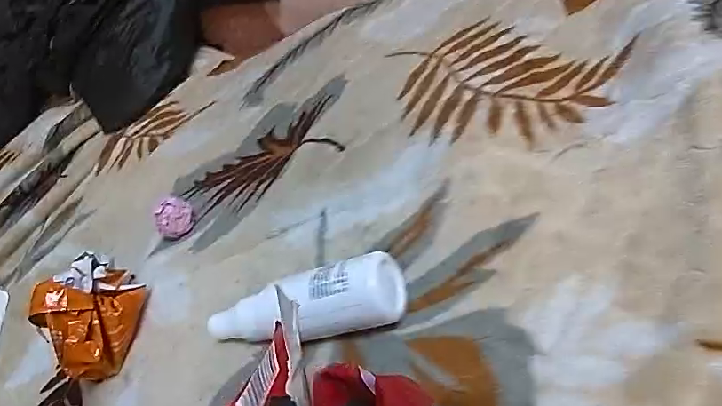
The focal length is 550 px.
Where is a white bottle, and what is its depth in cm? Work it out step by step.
Pixel: (330, 298)
Edge pixels: (300, 272), (313, 340)
Size in pixels = √((313 − 300)² + (340 − 272)²) = 69 px
True size ≈ 3.0 cm
Distance from the camera = focal length × true size ÷ size in pixels = 550 × 3.0 ÷ 69 = 23.9 cm
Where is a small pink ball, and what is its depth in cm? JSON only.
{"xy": [175, 218], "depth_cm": 34.9}
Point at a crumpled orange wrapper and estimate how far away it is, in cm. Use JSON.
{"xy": [91, 324], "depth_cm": 29.1}
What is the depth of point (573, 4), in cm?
31.4
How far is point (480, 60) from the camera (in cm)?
32.0
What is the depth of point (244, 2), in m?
0.544
